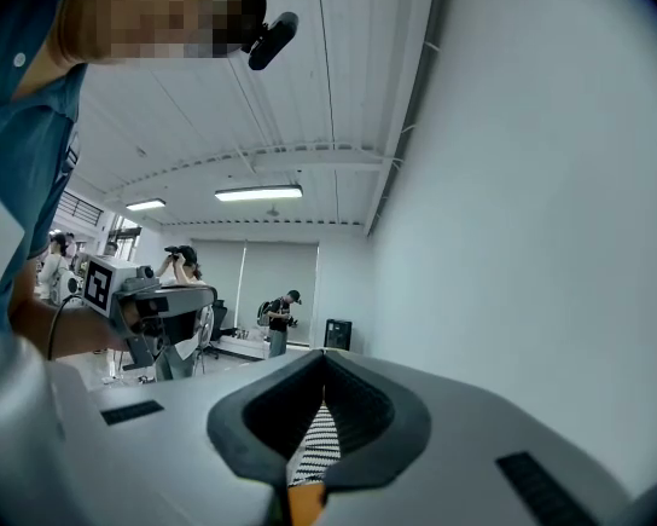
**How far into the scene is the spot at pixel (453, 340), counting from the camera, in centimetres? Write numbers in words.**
seventy-one centimetres

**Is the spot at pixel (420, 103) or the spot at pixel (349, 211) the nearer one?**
the spot at pixel (420, 103)

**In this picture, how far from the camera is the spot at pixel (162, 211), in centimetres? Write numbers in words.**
three hundred twenty-three centimetres

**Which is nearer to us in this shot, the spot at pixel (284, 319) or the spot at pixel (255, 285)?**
the spot at pixel (284, 319)

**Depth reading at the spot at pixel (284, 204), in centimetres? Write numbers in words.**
three hundred centimetres

